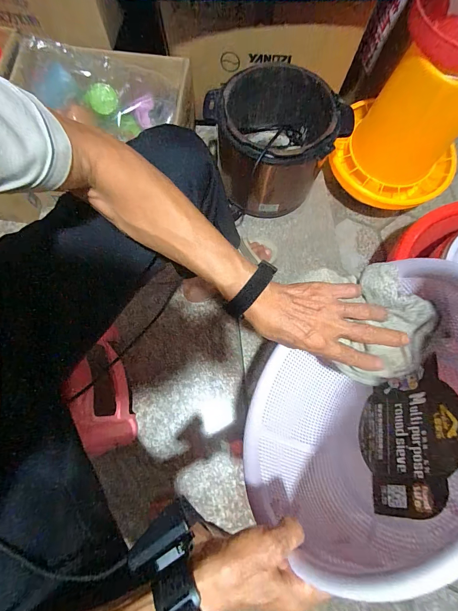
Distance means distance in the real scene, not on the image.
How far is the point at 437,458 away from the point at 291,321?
0.214 meters

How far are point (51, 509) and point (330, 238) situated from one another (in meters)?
0.850

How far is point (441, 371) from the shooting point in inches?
14.85

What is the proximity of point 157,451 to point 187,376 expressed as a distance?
18.9 centimetres

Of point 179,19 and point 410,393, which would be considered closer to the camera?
point 410,393

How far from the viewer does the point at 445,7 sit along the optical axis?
58.6cm

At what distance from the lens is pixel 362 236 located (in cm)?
93.8

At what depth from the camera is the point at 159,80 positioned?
0.817 meters

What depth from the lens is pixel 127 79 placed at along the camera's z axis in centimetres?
80.9

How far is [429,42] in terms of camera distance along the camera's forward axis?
0.569 metres

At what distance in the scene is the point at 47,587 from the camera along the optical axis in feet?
1.022

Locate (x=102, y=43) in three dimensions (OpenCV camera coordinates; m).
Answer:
(-0.310, -0.643, 0.756)

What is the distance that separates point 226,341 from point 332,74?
2.488ft

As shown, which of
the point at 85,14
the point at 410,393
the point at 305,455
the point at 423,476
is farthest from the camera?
the point at 85,14

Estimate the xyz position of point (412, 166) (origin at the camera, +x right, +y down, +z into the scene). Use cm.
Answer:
(44.8, -33.9, 75.2)

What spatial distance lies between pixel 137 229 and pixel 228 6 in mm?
609

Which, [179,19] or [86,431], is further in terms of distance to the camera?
[179,19]

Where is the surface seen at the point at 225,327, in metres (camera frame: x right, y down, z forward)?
(-0.010, 0.059, 0.836)

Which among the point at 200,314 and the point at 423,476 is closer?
the point at 423,476

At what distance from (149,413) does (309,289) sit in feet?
1.871

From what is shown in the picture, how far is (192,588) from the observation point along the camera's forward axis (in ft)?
0.847

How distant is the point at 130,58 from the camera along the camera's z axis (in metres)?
0.773

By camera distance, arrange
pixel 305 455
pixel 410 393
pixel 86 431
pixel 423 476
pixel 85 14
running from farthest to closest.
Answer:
pixel 85 14 → pixel 86 431 → pixel 305 455 → pixel 410 393 → pixel 423 476
